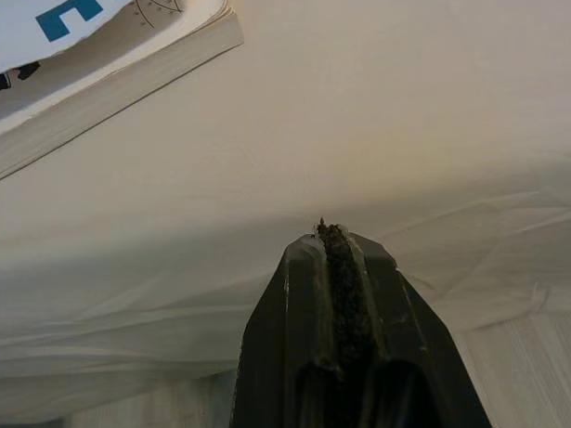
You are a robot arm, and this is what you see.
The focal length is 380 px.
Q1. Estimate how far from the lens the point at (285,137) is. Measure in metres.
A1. 0.135 m.

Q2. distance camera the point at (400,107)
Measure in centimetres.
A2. 13.5 cm.

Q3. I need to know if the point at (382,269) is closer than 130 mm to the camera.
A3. Yes.

